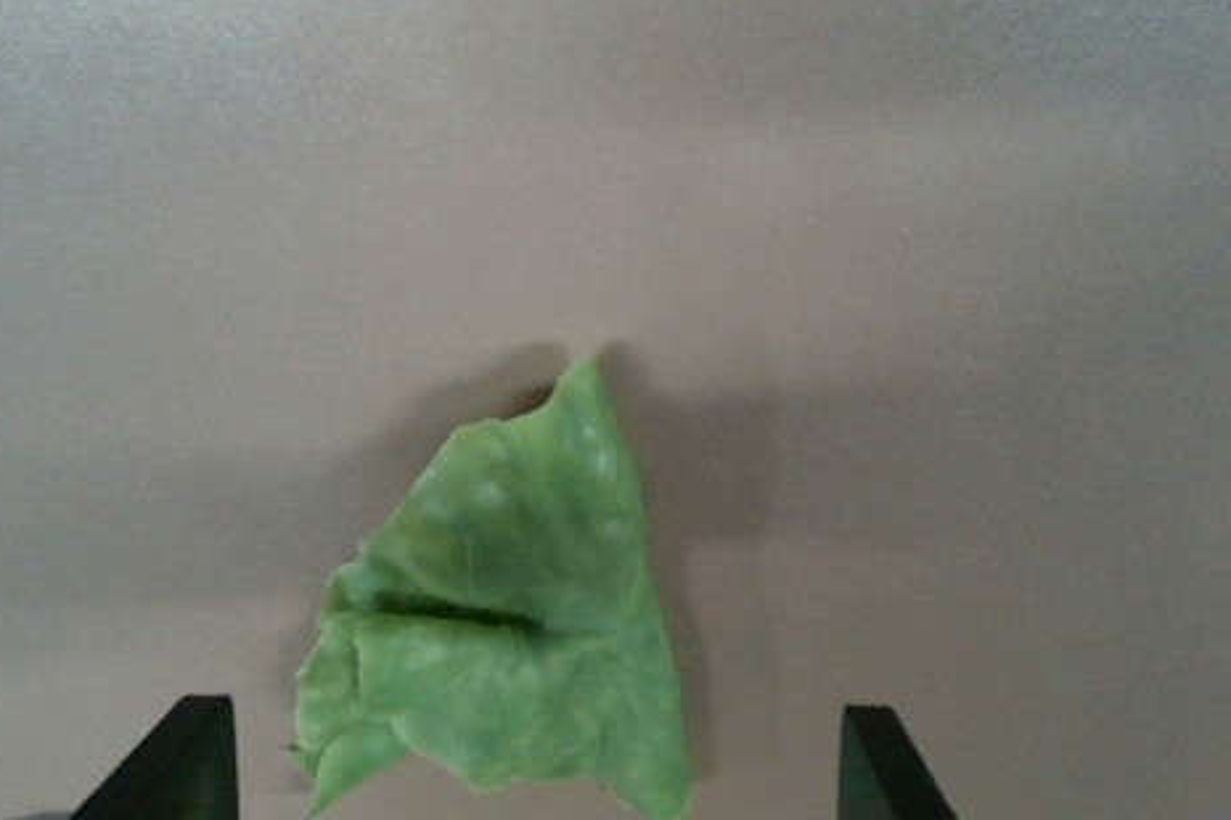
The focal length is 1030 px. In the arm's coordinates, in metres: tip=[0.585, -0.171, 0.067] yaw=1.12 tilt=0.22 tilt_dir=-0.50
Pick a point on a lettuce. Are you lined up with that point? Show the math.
Lettuce: at (501, 633)
Spot straight below the gripper: (557, 577)
Offset right in the picture: about -0.012 m
Offset up in the picture: about -0.016 m
Picture right, in the arm's axes = (cos(yaw), sin(yaw)) = (cos(1.12), sin(1.12)) = (0.436, 0.900)
Picture up, in the arm's axes = (-sin(yaw), cos(yaw)) = (-0.900, 0.436)
Move = offset right * picture right + offset up * picture up = -0.012 * (0.436, 0.900) + (-0.016) * (-0.900, 0.436) = (0.009, -0.018) m
New position = tip + move = (0.585, -0.171) + (0.009, -0.018) = (0.594, -0.189) m
Length of the move = sqrt(0.009^2 + (-0.018)^2) = 0.02012 m
Lined up (within 0.02 m)? 0.02012 >= 0.02, so no
